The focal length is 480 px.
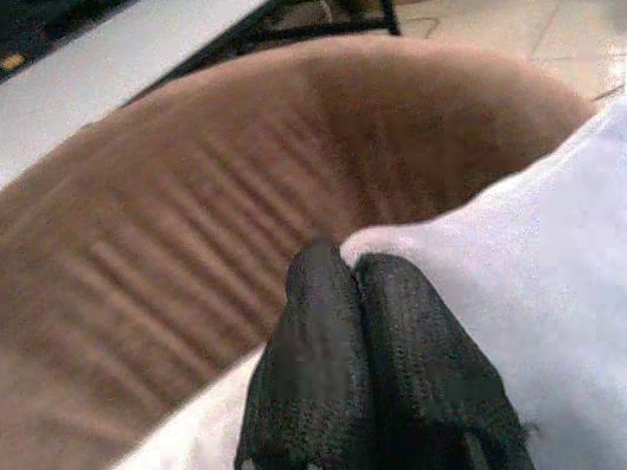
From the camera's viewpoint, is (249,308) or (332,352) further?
(249,308)

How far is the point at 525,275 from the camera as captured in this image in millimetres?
109

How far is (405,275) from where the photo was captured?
78 millimetres

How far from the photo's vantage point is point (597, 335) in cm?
10.7

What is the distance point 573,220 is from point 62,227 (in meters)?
0.49

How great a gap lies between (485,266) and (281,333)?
0.06m

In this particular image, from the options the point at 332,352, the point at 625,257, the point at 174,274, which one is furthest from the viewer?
the point at 174,274

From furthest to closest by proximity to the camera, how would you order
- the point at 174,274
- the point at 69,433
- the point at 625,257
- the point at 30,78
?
the point at 30,78, the point at 174,274, the point at 69,433, the point at 625,257

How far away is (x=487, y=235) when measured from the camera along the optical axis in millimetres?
117

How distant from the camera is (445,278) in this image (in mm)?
102

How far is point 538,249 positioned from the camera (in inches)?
4.59

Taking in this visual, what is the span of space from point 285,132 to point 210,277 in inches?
7.62

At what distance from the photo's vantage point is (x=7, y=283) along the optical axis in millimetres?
464

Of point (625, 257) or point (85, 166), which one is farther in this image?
point (85, 166)

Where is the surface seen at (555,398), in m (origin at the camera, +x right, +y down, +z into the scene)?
(0.048, 0.033, 0.097)

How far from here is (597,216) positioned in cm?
13.1

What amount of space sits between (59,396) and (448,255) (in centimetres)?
45.4

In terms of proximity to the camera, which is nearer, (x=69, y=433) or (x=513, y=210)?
(x=513, y=210)

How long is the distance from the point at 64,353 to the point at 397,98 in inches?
17.50

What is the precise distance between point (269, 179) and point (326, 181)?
72mm

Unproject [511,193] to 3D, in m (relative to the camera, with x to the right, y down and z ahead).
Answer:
(0.056, -0.012, 0.136)

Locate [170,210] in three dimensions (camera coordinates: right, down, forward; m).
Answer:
(-0.159, -0.028, 0.538)

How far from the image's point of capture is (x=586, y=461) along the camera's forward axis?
0.09 meters
